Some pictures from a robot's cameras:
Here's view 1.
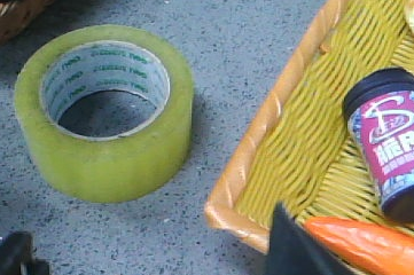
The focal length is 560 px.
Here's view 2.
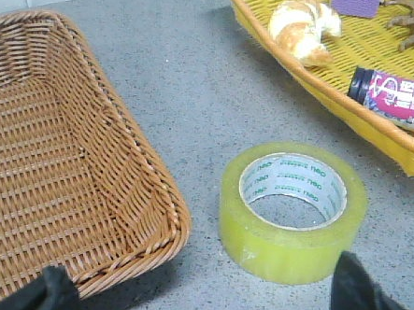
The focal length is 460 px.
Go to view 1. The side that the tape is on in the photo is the left.
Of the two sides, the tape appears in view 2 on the right.
